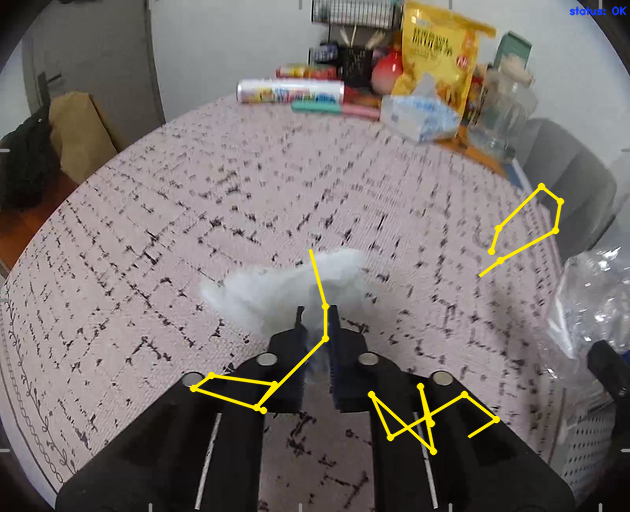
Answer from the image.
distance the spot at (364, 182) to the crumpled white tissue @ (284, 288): 0.150 metres
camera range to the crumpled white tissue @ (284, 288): 0.161 metres
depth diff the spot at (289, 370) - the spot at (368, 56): -0.422 metres
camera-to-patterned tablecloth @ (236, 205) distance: 0.212 metres
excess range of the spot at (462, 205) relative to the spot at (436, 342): 0.099 metres
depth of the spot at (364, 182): 0.247 metres
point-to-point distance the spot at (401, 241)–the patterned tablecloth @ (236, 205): 0.151 metres
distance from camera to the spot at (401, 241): 0.199 metres
